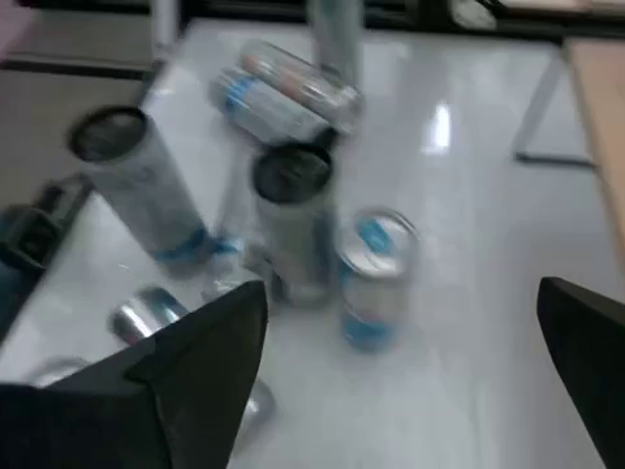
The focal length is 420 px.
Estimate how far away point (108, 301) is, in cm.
37.9
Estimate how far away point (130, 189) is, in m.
0.29
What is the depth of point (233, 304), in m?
0.09
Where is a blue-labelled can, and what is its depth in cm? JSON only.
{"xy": [376, 242], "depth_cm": 26.4}
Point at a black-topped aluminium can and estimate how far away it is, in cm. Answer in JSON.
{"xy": [116, 142], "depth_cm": 27.7}
